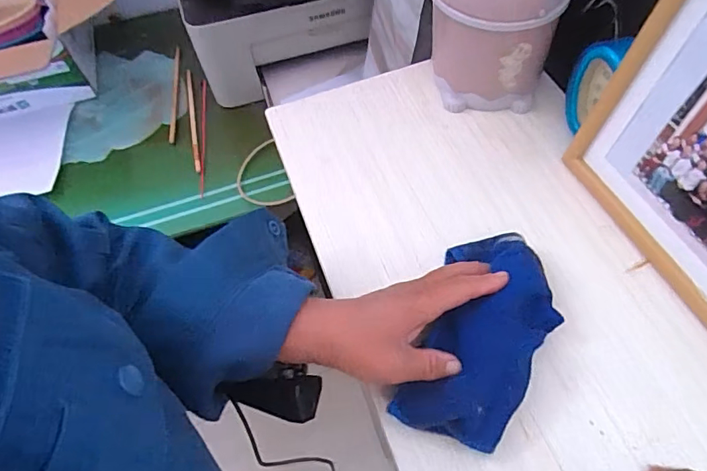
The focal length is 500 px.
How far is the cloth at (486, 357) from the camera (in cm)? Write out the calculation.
Endpoints: (521, 236), (445, 435)
Real size ≈ 16.7 cm
Apparent size = sqrt((521 - 445)^2 + (435 - 236)^2) = 213 px
Distance from the camera = focal length * real size / apparent size = 500 * 16.7 / 213 = 39.2 cm
